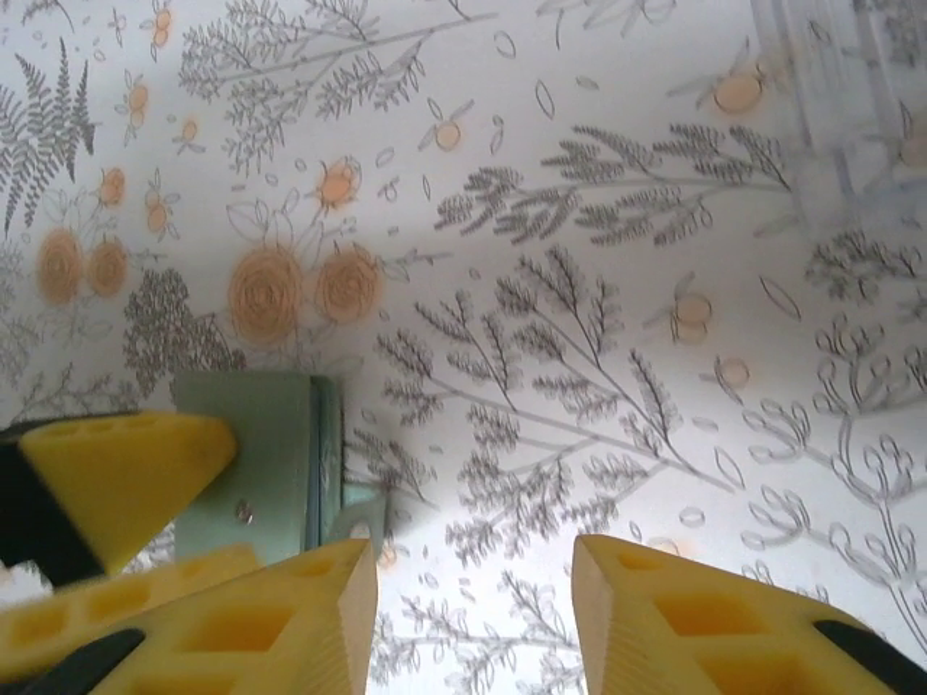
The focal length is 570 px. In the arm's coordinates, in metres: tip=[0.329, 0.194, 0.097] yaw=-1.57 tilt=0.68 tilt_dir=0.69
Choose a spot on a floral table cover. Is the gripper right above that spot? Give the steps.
Floral table cover: pixel (507, 216)
Going straight down, the gripper lands at: (599, 482)
Gap right in the image ≈ -0.027 m
Gap up in the image ≈ 0.083 m
Image right, in the arm's axes = (cos(yaw), sin(yaw)) = (cos(-1.57), sin(-1.57)) = (0.001, -1.000)
Image up, in the arm's axes = (-sin(yaw), cos(yaw)) = (1.000, 0.001)
Move = gap right · image right + gap up · image up = -0.027 · (0.001, -1.000) + 0.083 · (1.000, 0.001) = (0.083, 0.027) m
Target = tip + move = (0.329, 0.194) + (0.083, 0.027) = (0.412, 0.221) m
Distance to move = √(0.083² + 0.027²) = 0.087 m
Lined up (within 0.02 m)? 0.087 ≥ 0.02, so no
